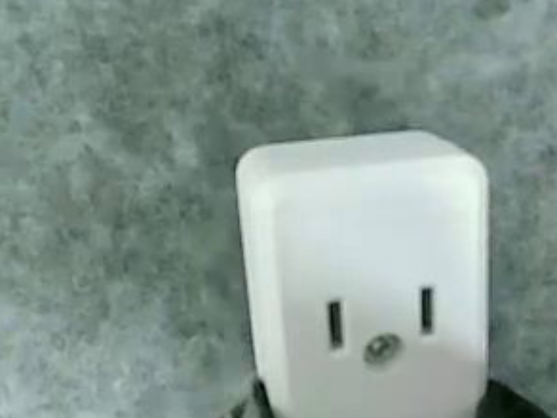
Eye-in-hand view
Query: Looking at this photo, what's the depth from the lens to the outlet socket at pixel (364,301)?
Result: Close to 10.9cm.
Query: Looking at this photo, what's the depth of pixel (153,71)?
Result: Roughly 13.1cm.
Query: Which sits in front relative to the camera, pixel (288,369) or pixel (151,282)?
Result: Pixel (288,369) is closer.
